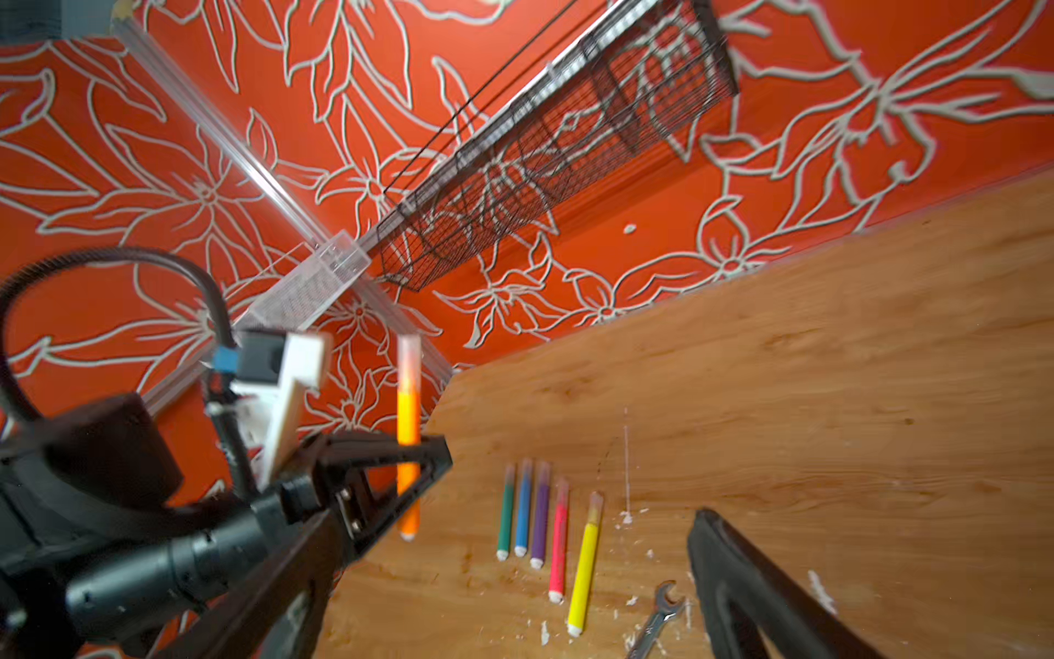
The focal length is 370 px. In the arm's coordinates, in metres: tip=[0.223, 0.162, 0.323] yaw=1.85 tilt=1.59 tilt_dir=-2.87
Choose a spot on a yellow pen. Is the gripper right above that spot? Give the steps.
Yellow pen: pixel (583, 577)
Going straight down, the gripper lands: below the image
Error right in the image: about -0.133 m
Error up in the image: about 0.177 m
Image right, in the arm's axes = (cos(yaw), sin(yaw)) = (cos(1.85), sin(1.85)) = (-0.276, 0.961)
Image up, in the arm's axes = (-sin(yaw), cos(yaw)) = (-0.961, -0.276)
Move = error right * image right + error up * image up = -0.133 * (-0.276, 0.961) + 0.177 * (-0.961, -0.276) = (-0.133, -0.177) m
Target = tip + move = (0.223, 0.162) + (-0.133, -0.177) = (0.090, -0.015) m
Distance to move = sqrt((-0.133)^2 + (-0.177)^2) = 0.221 m
Lined up (within 0.02 m)? 0.221 >= 0.02, so no
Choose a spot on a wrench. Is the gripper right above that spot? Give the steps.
Wrench: pixel (667, 607)
Going straight down, the gripper lands: below the image
Error right in the image: about -0.060 m
Error up in the image: about 0.128 m
Image right, in the arm's axes = (cos(yaw), sin(yaw)) = (cos(1.85), sin(1.85)) = (-0.276, 0.961)
Image up, in the arm's axes = (-sin(yaw), cos(yaw)) = (-0.961, -0.276)
Move = error right * image right + error up * image up = -0.060 * (-0.276, 0.961) + 0.128 * (-0.961, -0.276) = (-0.106, -0.093) m
Target = tip + move = (0.223, 0.162) + (-0.106, -0.093) = (0.117, 0.069) m
Distance to move = sqrt((-0.106)^2 + (-0.093)^2) = 0.141 m
Lined up (within 0.02 m)? 0.141 >= 0.02, so no
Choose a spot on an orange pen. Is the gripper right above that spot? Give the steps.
Orange pen: pixel (408, 435)
Going straight down, the gripper lands: below the image
Error right in the image: about -0.112 m
Error up in the image: about 0.133 m
Image right, in the arm's axes = (cos(yaw), sin(yaw)) = (cos(1.85), sin(1.85)) = (-0.276, 0.961)
Image up, in the arm's axes = (-sin(yaw), cos(yaw)) = (-0.961, -0.276)
Move = error right * image right + error up * image up = -0.112 * (-0.276, 0.961) + 0.133 * (-0.961, -0.276) = (-0.097, -0.144) m
Target = tip + move = (0.223, 0.162) + (-0.097, -0.144) = (0.126, 0.018) m
Distance to move = sqrt((-0.097)^2 + (-0.144)^2) = 0.174 m
Lined up (within 0.02 m)? 0.174 >= 0.02, so no
